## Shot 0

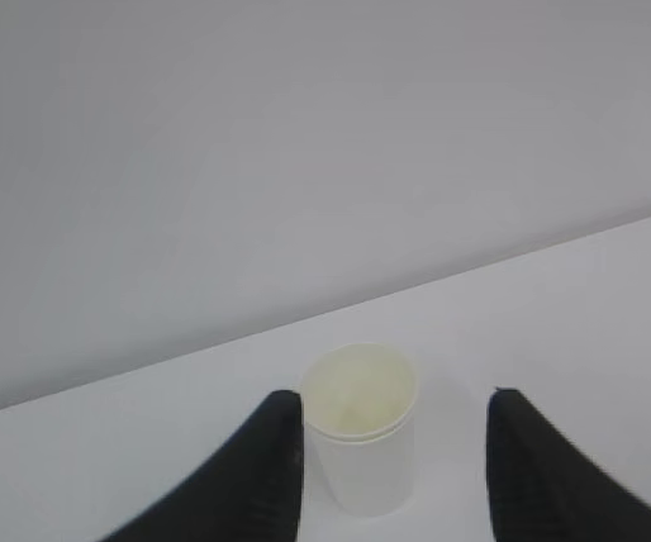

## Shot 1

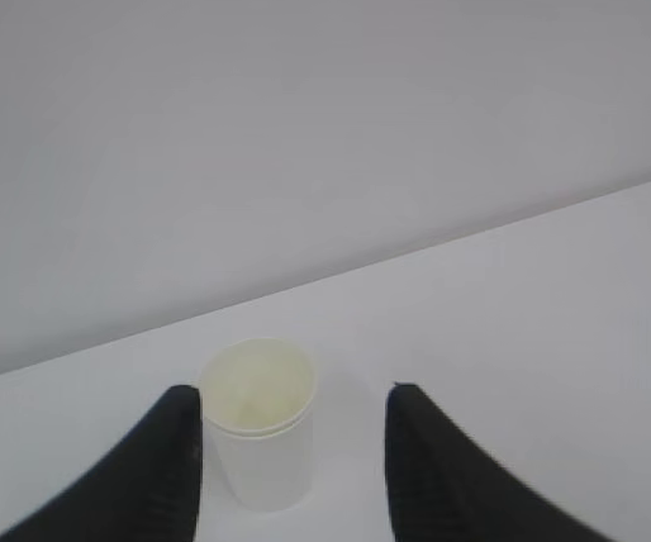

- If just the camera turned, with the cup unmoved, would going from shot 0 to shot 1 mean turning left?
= no
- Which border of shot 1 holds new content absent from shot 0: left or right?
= right
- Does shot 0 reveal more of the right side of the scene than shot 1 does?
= no
